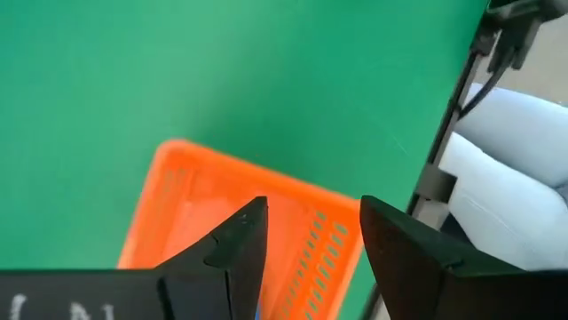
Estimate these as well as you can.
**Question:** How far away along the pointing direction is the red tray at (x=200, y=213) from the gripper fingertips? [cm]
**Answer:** 8 cm

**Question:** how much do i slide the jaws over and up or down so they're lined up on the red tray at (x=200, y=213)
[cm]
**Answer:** 7 cm to the left, 5 cm down

